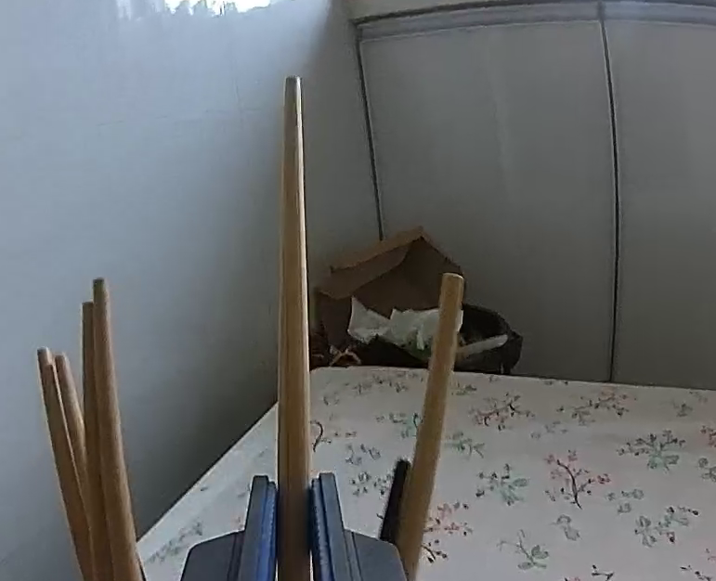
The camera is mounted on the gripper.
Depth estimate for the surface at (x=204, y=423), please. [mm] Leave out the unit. 587
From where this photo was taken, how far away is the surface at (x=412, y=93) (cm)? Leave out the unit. 89.8
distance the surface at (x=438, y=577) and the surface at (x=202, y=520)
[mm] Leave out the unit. 168
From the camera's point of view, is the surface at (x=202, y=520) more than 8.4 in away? yes
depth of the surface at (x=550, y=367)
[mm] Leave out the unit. 931
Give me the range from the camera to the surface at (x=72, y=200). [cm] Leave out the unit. 42.6
